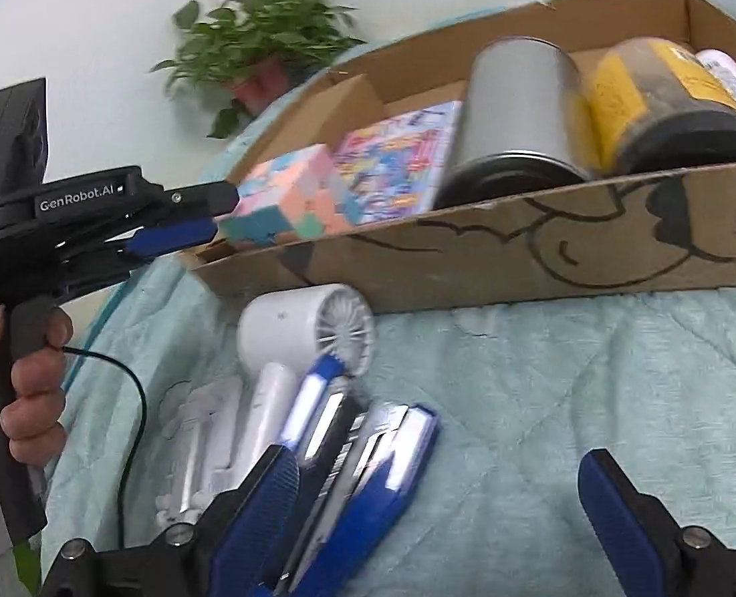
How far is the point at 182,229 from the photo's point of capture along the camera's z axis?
18.7 cm

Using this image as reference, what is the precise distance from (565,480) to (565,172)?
12.2 centimetres

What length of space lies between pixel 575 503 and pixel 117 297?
1.735 ft

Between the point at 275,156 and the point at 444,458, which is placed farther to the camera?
the point at 275,156

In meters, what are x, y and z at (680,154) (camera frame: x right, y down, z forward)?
(0.113, -0.058, 0.114)

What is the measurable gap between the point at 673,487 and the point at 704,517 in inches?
0.76

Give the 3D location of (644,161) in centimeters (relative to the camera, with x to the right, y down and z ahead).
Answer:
(10.3, -5.6, 12.6)

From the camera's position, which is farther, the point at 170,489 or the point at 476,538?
the point at 170,489

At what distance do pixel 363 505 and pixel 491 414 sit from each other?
7.1cm

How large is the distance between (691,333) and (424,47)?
421mm

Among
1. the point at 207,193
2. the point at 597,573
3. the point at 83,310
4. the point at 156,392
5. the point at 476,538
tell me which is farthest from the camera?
the point at 83,310

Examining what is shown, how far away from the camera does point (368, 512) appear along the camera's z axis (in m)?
0.149

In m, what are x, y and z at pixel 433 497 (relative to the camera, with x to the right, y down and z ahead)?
(0.026, 0.087, 0.163)

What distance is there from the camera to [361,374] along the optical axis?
0.730ft

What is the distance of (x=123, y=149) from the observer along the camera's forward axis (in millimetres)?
707

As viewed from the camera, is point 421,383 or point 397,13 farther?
point 397,13

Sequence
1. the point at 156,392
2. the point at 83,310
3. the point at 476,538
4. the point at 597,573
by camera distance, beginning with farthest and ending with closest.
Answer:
the point at 83,310 > the point at 156,392 > the point at 476,538 > the point at 597,573

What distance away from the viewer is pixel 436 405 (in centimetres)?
19.3

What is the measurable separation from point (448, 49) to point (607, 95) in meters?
0.317

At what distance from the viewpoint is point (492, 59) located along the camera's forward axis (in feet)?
0.720

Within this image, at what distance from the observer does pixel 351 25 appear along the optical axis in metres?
0.809

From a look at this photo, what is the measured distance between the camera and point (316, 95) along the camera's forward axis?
1.432 feet

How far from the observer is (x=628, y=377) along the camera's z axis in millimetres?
149
